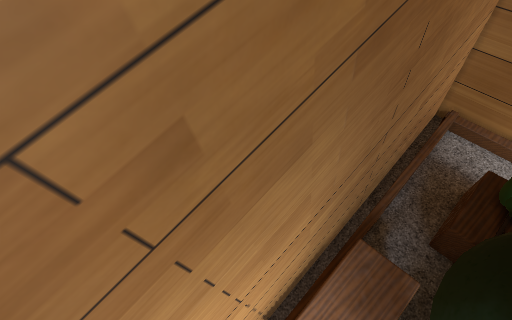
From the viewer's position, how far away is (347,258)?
2.315 meters

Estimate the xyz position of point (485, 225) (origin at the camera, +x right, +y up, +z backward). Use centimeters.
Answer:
(171.3, -48.9, -234.2)

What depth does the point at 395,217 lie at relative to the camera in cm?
296.0

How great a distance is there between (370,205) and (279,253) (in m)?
1.757

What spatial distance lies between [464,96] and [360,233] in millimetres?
1711

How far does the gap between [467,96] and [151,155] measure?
3410mm

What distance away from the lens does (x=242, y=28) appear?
0.506m

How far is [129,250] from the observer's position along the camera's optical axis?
616 millimetres

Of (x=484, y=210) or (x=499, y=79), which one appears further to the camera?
(x=499, y=79)

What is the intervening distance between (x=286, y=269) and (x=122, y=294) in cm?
145.9

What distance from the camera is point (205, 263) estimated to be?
943 millimetres

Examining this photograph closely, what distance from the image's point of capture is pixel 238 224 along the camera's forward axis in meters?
0.965

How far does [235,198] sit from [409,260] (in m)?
2.497

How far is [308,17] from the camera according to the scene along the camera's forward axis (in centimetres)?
62.5

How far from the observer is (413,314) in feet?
8.367

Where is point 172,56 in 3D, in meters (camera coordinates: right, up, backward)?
(-0.116, 0.143, -0.435)

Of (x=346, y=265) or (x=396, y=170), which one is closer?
(x=346, y=265)

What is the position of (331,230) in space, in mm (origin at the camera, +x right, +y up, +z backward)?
(607, -567, -2522)

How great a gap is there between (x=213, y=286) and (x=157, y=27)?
0.952 meters

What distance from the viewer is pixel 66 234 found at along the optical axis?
1.551ft

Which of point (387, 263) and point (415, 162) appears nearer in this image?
point (387, 263)

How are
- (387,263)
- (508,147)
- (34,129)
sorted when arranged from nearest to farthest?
(34,129) < (387,263) < (508,147)

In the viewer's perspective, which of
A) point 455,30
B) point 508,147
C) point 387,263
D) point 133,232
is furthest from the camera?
point 508,147
